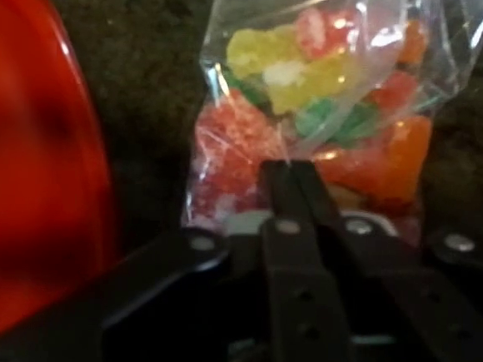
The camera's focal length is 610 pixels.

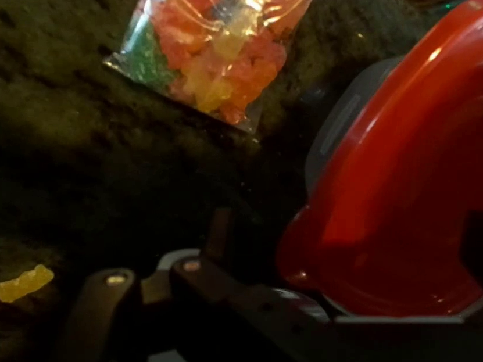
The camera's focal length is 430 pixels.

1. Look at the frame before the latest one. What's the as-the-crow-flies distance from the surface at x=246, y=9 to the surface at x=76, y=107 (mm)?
55 mm
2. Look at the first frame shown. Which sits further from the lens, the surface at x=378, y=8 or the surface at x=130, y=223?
The surface at x=130, y=223
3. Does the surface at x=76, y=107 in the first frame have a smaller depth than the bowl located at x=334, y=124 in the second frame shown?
Yes
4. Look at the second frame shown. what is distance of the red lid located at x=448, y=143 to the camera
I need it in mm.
179 mm
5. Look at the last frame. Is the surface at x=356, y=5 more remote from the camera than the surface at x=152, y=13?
Yes
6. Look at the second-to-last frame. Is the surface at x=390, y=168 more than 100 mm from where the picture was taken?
Yes
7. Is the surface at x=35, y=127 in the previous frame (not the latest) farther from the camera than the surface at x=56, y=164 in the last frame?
No
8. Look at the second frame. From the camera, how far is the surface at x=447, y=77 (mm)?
156 mm
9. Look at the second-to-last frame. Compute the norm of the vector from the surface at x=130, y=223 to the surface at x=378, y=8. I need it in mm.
98 mm
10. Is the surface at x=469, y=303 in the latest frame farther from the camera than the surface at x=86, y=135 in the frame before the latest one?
Yes
